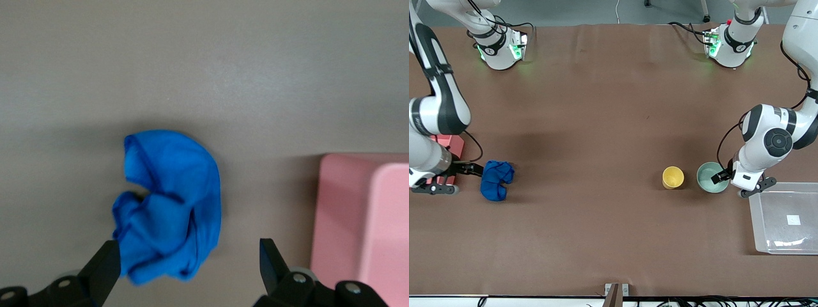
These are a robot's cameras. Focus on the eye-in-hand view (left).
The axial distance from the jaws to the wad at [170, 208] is 8cm.
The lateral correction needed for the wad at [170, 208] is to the left.
